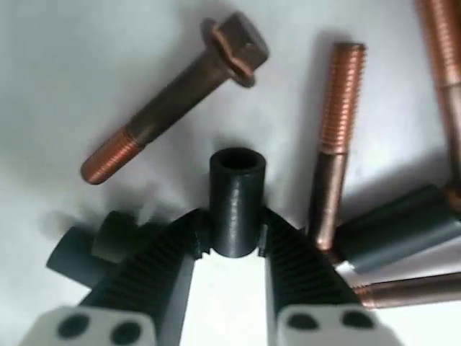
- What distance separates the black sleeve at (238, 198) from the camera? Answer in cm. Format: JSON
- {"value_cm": 10.6}
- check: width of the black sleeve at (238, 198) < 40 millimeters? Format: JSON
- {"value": true}
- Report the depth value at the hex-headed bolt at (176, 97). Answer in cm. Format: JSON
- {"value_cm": 9.9}
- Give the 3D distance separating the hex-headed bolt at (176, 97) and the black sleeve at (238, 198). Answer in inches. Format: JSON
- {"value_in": 1.5}
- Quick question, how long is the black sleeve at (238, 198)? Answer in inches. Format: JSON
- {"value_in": 1.6}
